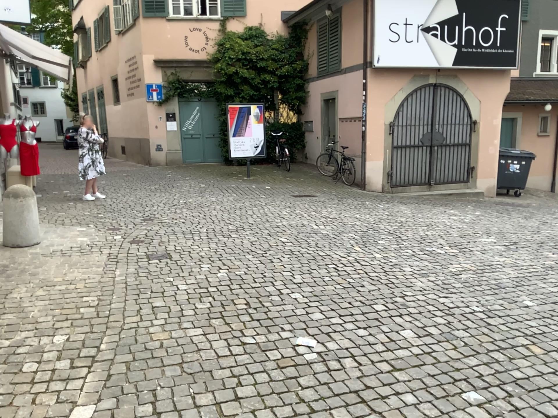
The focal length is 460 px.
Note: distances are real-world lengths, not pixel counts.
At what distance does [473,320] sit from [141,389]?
2528 millimetres

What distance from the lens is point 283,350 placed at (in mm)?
3016

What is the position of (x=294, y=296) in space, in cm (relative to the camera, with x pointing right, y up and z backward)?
(17, -75, -397)

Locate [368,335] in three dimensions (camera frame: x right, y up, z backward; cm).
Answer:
(67, -90, -328)

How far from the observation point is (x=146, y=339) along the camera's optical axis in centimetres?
309

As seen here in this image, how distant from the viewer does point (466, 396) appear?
102 inches

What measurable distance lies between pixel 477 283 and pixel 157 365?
318 cm

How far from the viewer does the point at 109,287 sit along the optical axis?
4.01m

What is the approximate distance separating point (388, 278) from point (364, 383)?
76.9 inches

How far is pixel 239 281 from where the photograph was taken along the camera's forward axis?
170 inches

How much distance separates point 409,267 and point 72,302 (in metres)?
3.26

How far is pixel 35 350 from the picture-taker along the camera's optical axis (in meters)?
2.90

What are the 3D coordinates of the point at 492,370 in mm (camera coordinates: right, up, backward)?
(1359, -1003, -2875)

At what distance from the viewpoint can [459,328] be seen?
345 centimetres

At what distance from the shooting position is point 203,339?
3.12 meters

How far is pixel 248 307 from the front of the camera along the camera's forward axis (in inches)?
146

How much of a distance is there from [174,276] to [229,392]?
6.55 ft
